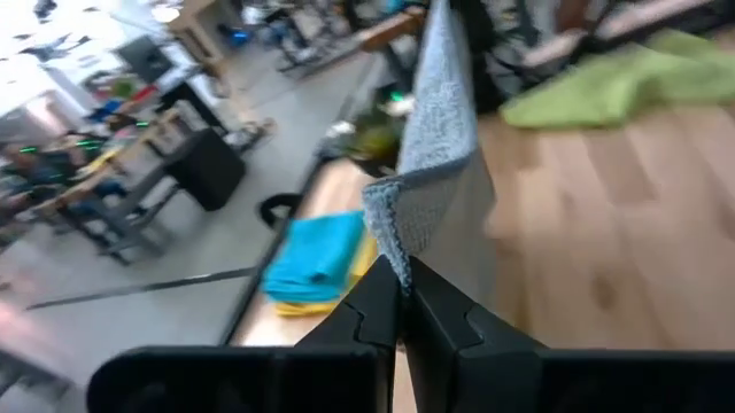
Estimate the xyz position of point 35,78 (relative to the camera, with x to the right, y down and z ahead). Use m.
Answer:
(-3.566, -1.398, 3.921)

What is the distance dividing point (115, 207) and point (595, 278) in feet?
12.417

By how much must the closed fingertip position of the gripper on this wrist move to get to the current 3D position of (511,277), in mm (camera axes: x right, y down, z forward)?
(142, 53, 288)

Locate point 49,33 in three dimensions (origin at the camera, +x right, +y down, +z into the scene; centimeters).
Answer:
(-350.5, -192.9, 403.7)

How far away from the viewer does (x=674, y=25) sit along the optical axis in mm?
553

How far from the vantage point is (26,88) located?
3868mm

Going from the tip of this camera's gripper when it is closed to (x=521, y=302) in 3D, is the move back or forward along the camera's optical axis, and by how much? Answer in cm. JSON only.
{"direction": "forward", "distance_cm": 26.1}

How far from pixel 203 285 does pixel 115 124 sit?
6.901 feet

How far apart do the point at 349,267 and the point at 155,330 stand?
2537 mm

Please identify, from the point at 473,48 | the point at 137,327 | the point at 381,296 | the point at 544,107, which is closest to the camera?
the point at 381,296

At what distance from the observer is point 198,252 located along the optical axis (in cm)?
306.0

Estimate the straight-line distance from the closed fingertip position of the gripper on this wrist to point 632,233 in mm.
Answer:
357

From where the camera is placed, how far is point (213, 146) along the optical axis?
358.7 centimetres

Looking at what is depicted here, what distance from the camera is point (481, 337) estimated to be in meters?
0.061

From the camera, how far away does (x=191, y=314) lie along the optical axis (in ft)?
7.926

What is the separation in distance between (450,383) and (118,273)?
427.8cm

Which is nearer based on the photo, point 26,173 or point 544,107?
point 544,107

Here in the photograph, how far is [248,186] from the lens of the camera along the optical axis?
3594 mm

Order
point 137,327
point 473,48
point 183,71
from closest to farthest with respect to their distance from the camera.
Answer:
point 473,48 < point 137,327 < point 183,71

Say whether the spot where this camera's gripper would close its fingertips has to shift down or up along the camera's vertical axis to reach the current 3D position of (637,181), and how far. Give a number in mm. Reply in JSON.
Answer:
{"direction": "up", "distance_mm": 50}

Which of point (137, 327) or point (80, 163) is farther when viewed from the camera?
point (80, 163)

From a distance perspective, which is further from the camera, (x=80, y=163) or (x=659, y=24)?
(x=80, y=163)

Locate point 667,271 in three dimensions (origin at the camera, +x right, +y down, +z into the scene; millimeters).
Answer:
(261, 54, 323)

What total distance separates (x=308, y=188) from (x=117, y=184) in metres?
3.335

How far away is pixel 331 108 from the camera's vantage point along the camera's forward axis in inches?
159.41

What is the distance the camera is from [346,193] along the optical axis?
2.336 feet

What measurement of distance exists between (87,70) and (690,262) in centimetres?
545.3
